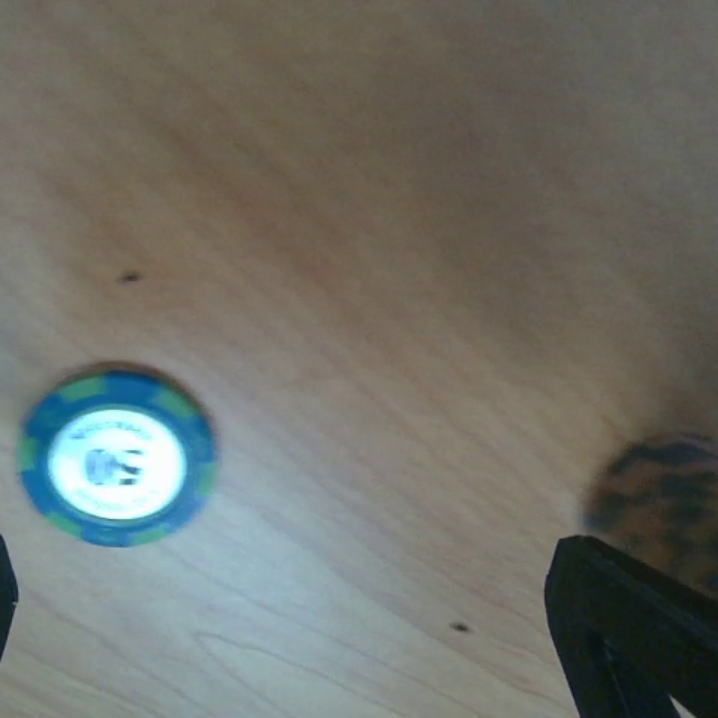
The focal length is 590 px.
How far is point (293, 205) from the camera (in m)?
0.108
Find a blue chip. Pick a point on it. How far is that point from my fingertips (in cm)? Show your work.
Where the fingertips would meet: pixel (280, 573), depth ≈ 9.5 cm
Blue chip: pixel (117, 455), depth ≈ 11.8 cm
Ahead = object depth − fingertip depth = 11.8 − 9.5 = 2.3 cm
Right of the fingertips ≈ -3.3 cm
Down from the fingertips ≈ -1.5 cm
Straight-line distance = √(ahead² + right² + down²) = √(2.3² + (-3.3)² + (-1.5)²) = 4.3 cm
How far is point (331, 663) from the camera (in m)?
0.148
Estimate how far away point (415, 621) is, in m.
0.146
